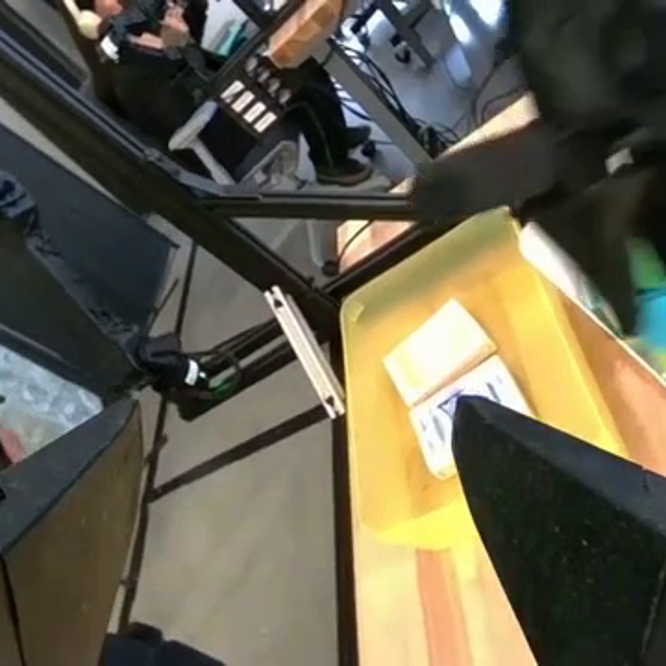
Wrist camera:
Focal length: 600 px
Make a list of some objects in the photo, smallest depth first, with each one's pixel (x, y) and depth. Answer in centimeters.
wooden block: [452, 341]; 54.2 cm
yellow plastic tray: [480, 265]; 56.3 cm
black chair: [272, 161]; 198.5 cm

